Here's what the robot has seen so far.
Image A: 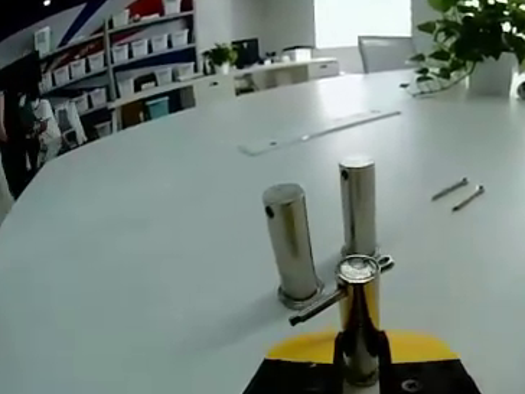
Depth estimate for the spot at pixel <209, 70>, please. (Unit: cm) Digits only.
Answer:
328.5
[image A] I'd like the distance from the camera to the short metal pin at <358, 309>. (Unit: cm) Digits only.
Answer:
8.9
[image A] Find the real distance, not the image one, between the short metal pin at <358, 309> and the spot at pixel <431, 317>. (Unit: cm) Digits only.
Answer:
6.9
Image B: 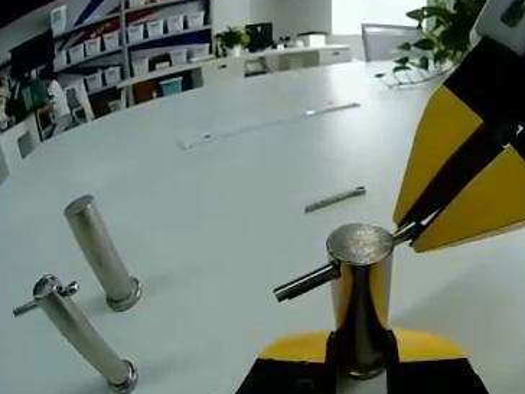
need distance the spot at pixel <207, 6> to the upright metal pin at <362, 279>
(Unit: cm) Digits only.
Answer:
556.8
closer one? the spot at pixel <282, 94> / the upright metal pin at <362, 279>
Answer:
upright metal pin at <362, 279>
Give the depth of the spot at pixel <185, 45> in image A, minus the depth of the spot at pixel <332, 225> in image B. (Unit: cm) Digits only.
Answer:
432.0
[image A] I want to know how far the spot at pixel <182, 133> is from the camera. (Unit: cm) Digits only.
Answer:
60.5
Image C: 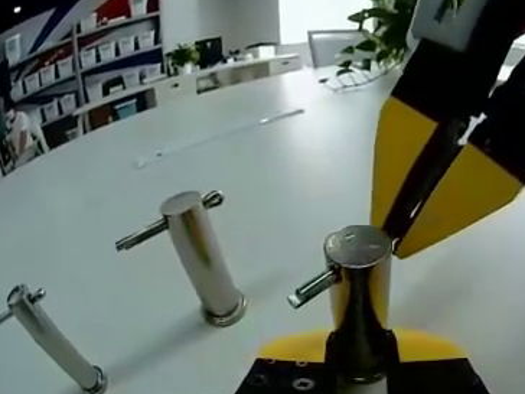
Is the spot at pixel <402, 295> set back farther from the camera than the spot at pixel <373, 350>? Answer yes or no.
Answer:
Yes
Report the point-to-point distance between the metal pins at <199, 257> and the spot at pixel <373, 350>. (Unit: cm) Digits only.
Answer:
8.0
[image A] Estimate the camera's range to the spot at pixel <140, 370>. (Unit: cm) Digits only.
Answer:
13.5
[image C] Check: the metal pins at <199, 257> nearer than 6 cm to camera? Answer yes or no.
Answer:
No
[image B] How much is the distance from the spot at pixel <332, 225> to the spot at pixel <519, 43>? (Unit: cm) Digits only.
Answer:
16.1
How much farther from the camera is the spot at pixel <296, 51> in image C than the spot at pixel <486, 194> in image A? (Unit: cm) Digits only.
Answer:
370.5
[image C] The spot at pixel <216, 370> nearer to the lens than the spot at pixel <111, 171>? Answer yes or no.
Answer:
Yes
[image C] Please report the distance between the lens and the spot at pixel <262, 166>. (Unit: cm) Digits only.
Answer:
31.9
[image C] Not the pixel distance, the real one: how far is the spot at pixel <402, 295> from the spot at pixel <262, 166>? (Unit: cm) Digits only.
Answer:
21.2
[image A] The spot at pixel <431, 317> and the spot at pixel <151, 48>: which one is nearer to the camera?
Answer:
spot at pixel <431, 317>
